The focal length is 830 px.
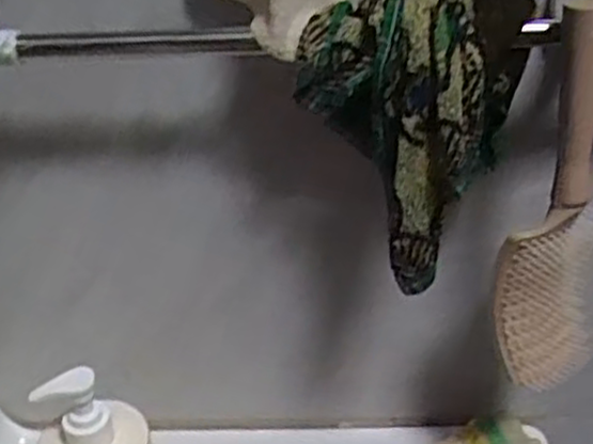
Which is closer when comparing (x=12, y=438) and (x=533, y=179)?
(x=533, y=179)

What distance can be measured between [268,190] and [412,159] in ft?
0.488

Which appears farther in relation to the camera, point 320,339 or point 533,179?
point 320,339

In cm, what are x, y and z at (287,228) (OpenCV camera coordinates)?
(-0.6, 0.5, 60.0)

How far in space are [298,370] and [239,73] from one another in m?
0.295

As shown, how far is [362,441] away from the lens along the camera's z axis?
70.3 cm

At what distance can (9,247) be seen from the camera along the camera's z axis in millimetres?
634

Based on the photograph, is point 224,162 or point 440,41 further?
point 224,162

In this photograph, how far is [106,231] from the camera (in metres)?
0.618

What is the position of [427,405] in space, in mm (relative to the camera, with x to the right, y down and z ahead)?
(110, 154, 698)

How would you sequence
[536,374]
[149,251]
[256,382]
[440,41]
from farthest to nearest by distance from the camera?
[256,382] > [149,251] > [536,374] > [440,41]

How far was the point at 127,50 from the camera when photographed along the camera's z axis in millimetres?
483

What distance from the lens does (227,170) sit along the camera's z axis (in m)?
0.564

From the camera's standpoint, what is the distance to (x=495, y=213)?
582 millimetres

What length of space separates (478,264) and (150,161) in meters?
0.249

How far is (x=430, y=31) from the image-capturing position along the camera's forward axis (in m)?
0.428

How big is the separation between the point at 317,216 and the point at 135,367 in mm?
215

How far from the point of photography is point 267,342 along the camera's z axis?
672mm

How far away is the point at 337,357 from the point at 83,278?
210 millimetres

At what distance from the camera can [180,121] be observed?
533 mm

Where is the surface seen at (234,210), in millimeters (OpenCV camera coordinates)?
(-44, -8, 593)

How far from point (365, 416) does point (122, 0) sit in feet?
1.272

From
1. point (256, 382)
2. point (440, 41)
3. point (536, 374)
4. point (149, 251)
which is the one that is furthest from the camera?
point (256, 382)
